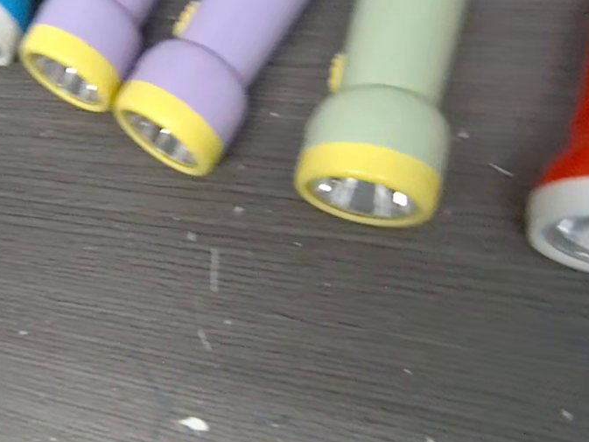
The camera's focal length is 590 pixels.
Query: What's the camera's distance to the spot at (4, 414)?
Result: 8.9 inches.
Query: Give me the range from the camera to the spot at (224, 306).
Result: 9.4 inches.
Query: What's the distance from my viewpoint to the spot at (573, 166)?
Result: 8.6 inches.
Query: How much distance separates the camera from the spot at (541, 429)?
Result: 9.2 inches.
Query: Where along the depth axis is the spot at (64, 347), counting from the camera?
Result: 9.2 inches.
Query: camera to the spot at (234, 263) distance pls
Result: 9.6 inches.
